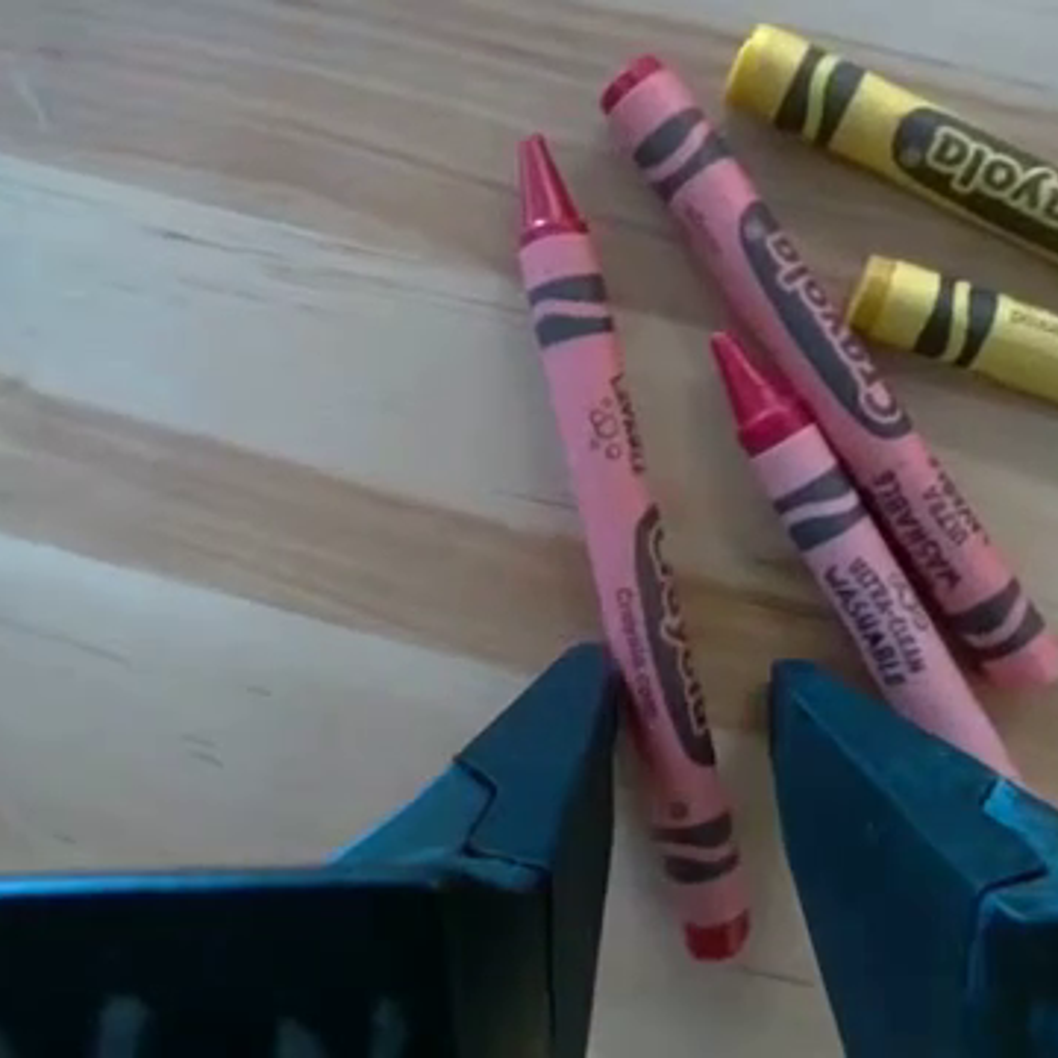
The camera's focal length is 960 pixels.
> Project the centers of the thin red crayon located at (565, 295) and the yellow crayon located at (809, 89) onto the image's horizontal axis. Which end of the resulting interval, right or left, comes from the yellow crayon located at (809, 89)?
Right.
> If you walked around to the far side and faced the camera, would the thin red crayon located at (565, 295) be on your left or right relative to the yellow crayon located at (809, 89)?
Right.
